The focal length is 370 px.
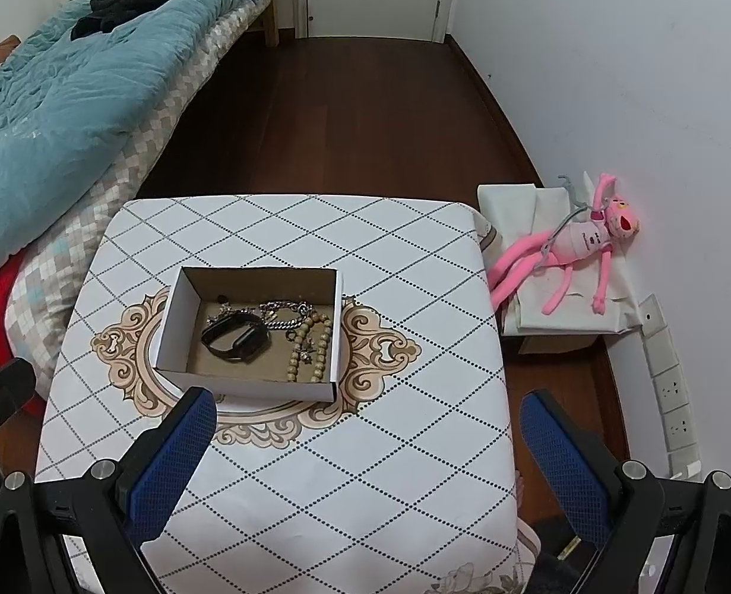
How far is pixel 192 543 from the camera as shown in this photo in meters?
0.27

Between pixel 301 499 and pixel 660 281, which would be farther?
pixel 660 281

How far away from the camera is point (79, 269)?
439 mm

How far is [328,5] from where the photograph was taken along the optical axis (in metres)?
1.60

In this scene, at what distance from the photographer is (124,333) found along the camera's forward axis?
378mm

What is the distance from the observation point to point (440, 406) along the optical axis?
363mm

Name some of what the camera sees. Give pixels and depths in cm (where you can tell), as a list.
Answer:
- black band (236,338)
- pink plush toy (577,243): 72.3 cm
- diamond-pattern cloth (371,475): 32.5 cm
- open cardboard box (171,324): 33.1 cm
- silver chain (285,312)

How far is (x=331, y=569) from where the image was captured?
0.27m

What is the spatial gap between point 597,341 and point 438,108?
3.731 ft

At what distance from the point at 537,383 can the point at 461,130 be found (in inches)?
40.48

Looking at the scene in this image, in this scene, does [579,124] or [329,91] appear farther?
[329,91]

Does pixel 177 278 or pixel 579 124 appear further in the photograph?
pixel 579 124

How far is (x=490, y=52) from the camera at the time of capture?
1.30m

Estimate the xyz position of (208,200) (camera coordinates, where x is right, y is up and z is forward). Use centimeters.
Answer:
(-23.0, 14.0, 49.0)

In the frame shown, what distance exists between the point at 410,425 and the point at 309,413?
4.02 inches

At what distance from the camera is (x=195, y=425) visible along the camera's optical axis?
9.3cm

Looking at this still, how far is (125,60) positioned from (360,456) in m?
0.81

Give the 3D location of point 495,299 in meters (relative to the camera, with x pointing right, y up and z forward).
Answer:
(0.264, -0.005, 0.712)
